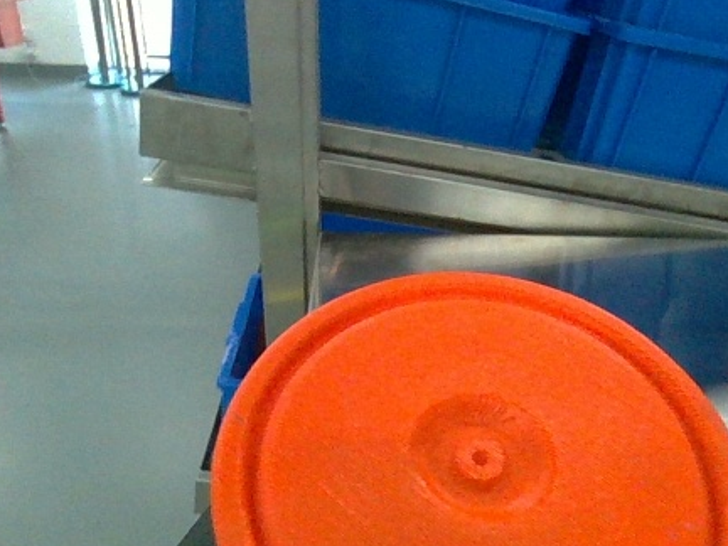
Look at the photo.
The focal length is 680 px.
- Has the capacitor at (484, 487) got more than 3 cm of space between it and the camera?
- Yes.
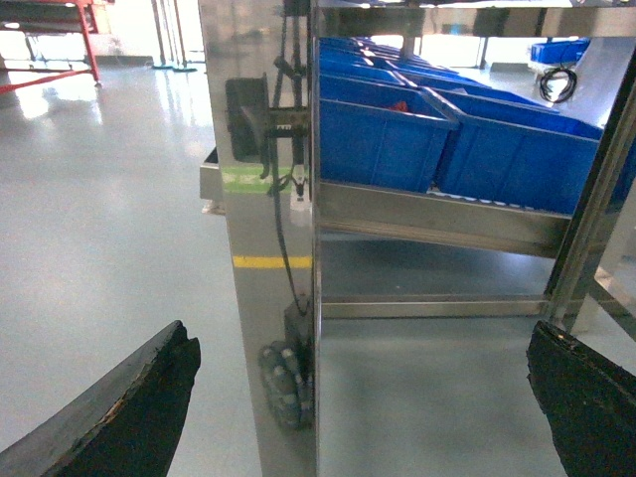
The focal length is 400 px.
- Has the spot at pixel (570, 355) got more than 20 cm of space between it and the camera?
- No.
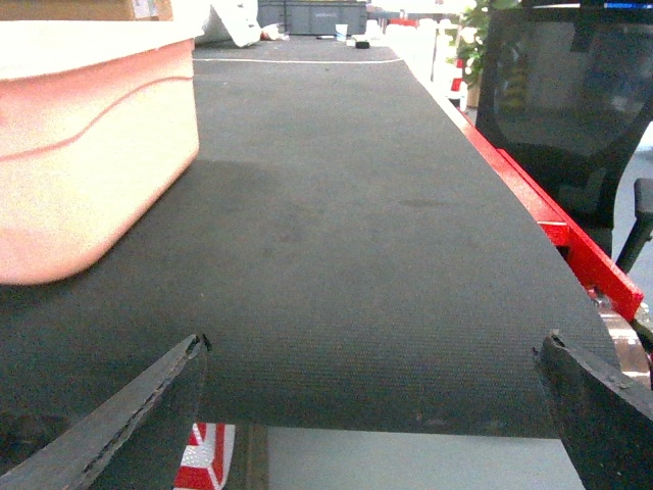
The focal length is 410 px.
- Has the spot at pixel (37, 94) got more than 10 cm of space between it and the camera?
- Yes.
